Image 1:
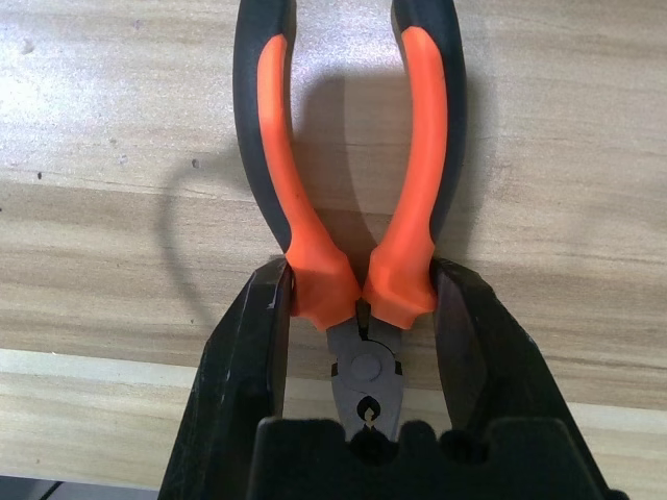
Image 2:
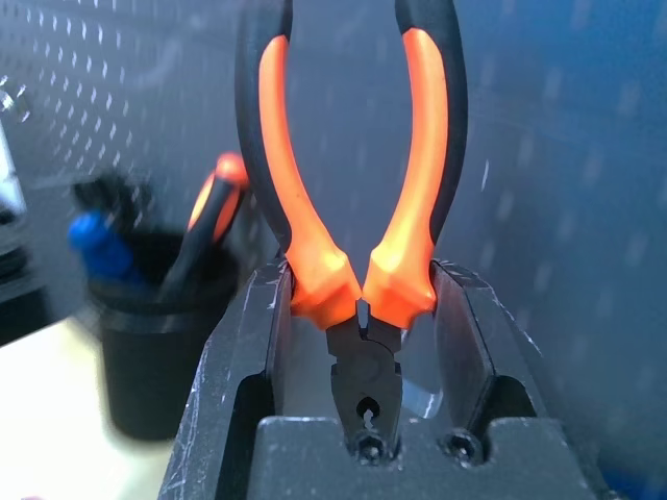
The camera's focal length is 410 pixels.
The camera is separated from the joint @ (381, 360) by 14.5 centimetres.
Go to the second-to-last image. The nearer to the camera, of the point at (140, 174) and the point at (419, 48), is the point at (419, 48).
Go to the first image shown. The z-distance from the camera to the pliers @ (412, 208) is 10.2 centimetres.
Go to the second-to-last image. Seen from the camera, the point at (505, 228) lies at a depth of 11.7 centimetres.
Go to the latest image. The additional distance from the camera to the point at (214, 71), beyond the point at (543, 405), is 17.4 centimetres.
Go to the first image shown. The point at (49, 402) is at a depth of 13.9 centimetres.
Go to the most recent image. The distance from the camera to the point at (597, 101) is 14.7 centimetres.
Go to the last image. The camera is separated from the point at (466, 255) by 19.7 centimetres.
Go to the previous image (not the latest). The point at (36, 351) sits 13.5 centimetres from the camera.
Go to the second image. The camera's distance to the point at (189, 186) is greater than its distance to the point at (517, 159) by 14.7 centimetres.
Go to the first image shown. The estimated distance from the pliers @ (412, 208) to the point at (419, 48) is 3.7 centimetres.
